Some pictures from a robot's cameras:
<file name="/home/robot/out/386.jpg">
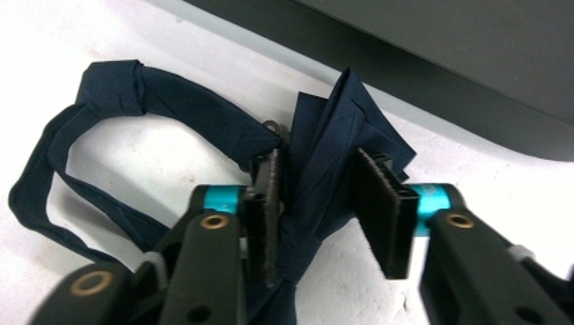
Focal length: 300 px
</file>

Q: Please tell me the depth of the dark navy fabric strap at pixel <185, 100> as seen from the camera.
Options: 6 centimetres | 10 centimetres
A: 10 centimetres
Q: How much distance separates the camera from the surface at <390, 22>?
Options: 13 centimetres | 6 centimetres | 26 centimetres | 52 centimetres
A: 13 centimetres
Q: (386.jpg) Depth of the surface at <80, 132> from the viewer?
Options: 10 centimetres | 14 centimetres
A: 10 centimetres
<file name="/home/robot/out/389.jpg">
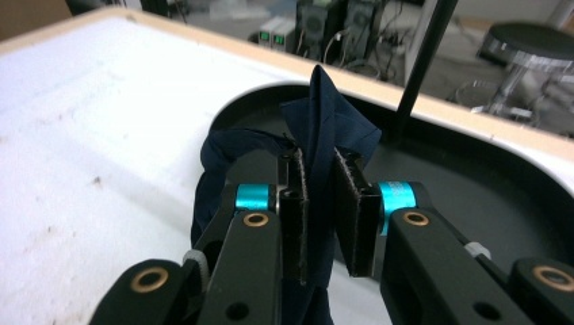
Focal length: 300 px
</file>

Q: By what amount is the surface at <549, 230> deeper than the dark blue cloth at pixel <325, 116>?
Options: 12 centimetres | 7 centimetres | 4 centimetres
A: 12 centimetres
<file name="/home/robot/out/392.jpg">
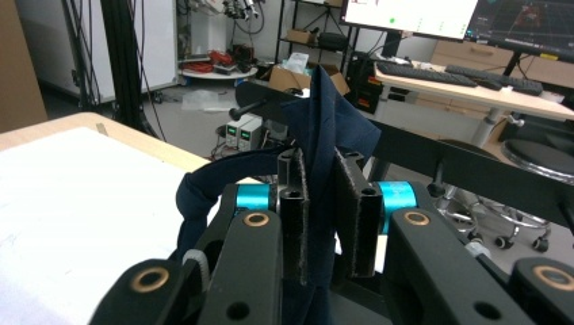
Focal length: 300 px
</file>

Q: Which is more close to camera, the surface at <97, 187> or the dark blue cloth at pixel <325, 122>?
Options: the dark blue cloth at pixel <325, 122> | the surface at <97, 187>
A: the dark blue cloth at pixel <325, 122>
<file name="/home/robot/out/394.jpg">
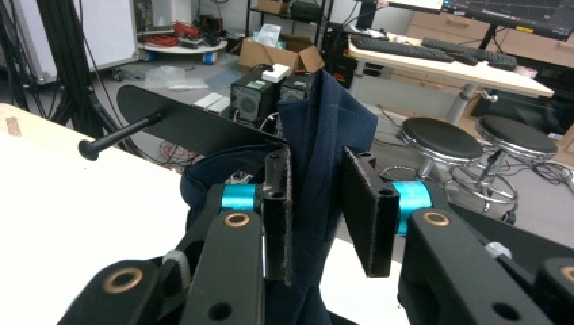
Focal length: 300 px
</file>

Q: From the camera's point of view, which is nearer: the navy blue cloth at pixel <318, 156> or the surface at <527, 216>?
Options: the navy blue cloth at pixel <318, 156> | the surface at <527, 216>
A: the navy blue cloth at pixel <318, 156>
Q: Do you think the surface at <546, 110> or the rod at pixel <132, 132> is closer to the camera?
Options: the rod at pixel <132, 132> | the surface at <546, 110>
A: the rod at pixel <132, 132>
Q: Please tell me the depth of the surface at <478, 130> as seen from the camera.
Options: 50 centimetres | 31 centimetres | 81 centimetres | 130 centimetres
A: 130 centimetres
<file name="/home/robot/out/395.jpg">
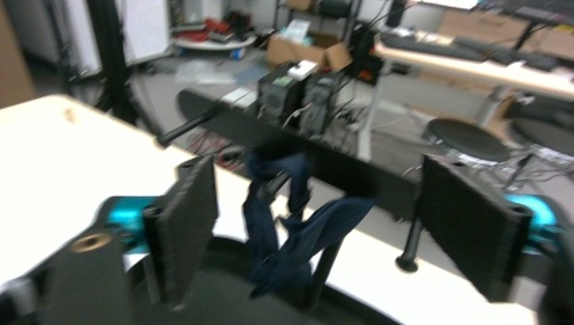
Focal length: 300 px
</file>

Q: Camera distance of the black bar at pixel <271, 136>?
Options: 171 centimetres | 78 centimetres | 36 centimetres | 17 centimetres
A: 17 centimetres
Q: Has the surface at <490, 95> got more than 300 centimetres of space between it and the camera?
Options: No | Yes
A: No
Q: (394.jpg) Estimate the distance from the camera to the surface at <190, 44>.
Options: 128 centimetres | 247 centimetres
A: 247 centimetres
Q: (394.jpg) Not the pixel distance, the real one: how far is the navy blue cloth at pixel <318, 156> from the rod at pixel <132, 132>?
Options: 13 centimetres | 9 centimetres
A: 9 centimetres
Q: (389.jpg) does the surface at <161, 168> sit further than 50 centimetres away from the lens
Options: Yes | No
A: No
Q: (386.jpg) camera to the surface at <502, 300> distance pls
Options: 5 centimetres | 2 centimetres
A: 5 centimetres
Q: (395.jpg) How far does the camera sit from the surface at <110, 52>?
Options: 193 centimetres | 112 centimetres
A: 112 centimetres
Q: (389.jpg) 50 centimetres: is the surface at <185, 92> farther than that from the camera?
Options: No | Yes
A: No
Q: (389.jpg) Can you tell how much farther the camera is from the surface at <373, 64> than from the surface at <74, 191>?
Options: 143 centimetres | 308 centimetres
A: 143 centimetres
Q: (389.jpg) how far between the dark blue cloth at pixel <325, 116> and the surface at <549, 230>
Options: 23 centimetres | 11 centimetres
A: 23 centimetres
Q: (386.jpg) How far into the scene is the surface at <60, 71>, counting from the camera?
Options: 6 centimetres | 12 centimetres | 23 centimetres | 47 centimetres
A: 12 centimetres
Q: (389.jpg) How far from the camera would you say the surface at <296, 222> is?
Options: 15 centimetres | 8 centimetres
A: 8 centimetres
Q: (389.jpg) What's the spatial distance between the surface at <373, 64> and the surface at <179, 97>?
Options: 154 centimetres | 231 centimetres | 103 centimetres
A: 154 centimetres
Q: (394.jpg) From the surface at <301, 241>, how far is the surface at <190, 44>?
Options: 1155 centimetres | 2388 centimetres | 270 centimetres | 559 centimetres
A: 270 centimetres
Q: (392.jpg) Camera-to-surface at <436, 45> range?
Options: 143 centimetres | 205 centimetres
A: 205 centimetres
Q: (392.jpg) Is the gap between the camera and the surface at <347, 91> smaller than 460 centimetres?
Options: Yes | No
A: Yes
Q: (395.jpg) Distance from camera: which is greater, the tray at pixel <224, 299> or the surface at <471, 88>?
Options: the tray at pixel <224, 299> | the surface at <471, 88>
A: the surface at <471, 88>
